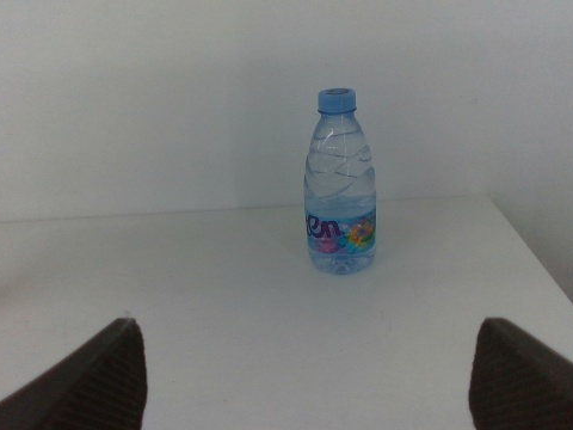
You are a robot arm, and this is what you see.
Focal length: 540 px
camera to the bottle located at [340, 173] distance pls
46.4 cm.
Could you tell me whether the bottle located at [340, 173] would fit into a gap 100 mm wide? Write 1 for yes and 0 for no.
1
